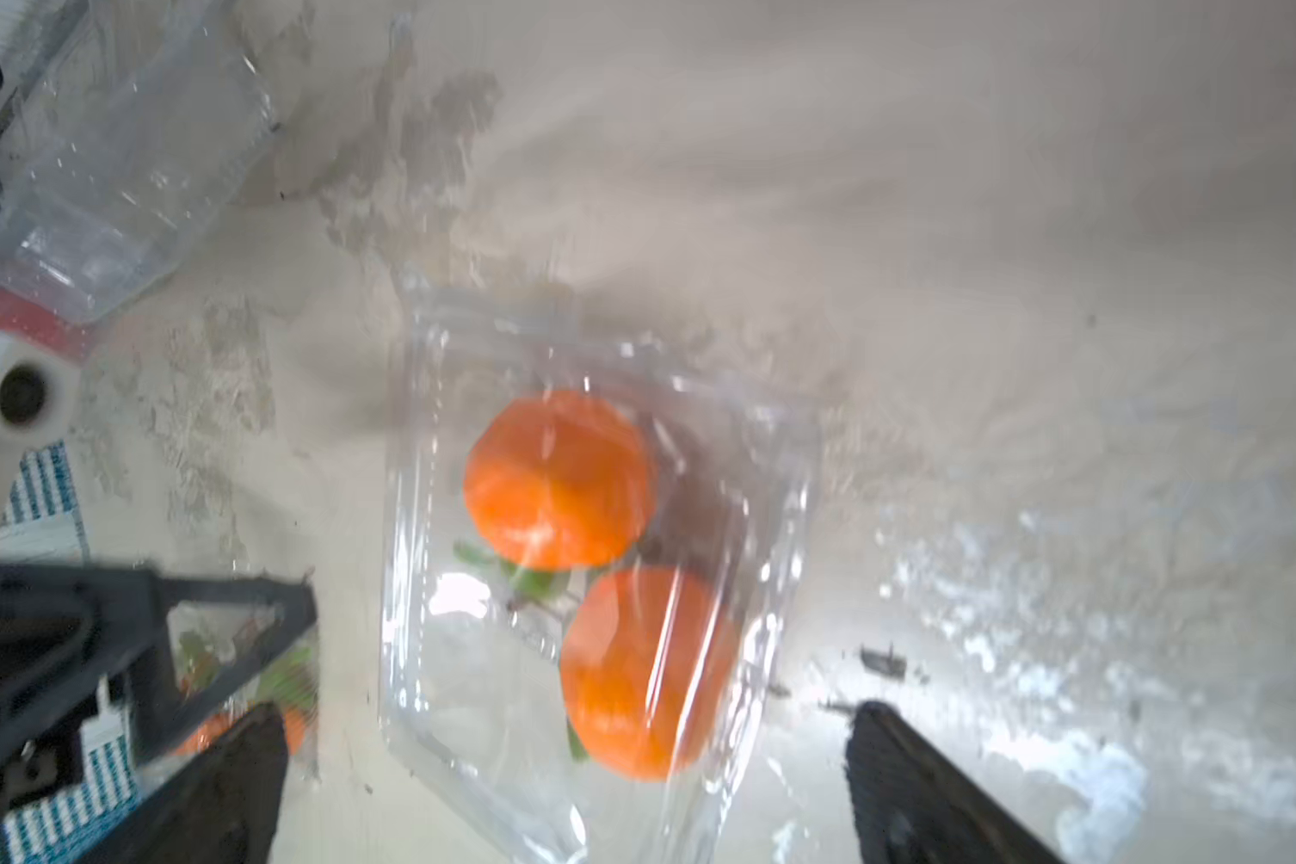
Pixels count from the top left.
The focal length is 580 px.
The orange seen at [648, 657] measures 5.9 cm across.
